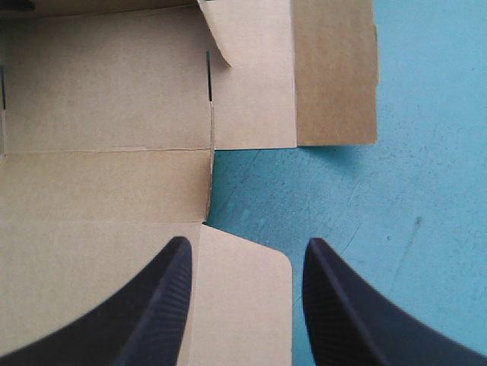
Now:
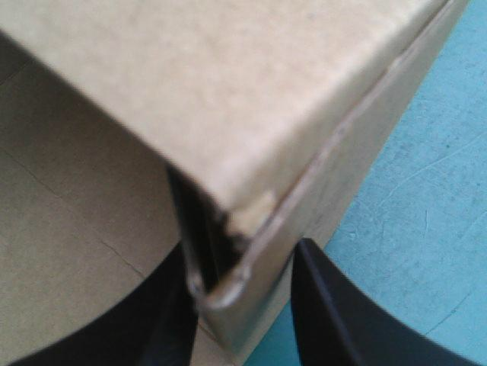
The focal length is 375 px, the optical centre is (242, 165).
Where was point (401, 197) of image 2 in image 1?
[313, 186]
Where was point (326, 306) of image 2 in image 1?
on the gripper
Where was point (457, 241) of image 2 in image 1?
[347, 202]
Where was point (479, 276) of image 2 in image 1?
[361, 218]
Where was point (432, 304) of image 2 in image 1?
[340, 239]
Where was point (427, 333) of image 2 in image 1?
[340, 255]
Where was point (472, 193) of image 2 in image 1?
[349, 174]
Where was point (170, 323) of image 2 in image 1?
on the gripper
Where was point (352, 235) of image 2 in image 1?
[292, 215]
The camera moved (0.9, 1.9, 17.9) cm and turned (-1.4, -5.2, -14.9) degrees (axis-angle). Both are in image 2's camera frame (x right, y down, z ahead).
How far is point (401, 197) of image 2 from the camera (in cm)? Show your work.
Same point in image 1: (313, 186)
Lens distortion: small
With the camera's turn undone = (313, 186) rotated by (1.4, 5.2, 14.9) degrees = (342, 200)
Parallax in x = 342 - 401 = -59 px
Pixels from centre = 342 - 242 = 100 px
Depth = (focal length * move right - pixels from centre * move ahead) / parallax = (375 * 0.9 - 100 * 17.9) / (-59) = (337.5 - 1790) / (-59) = -1452.5 / (-59) = 24.6 cm
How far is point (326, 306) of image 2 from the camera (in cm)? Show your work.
Same point in image 1: it moves with the camera, so can't triangulate
Estimated depth ≈ 8.1 cm
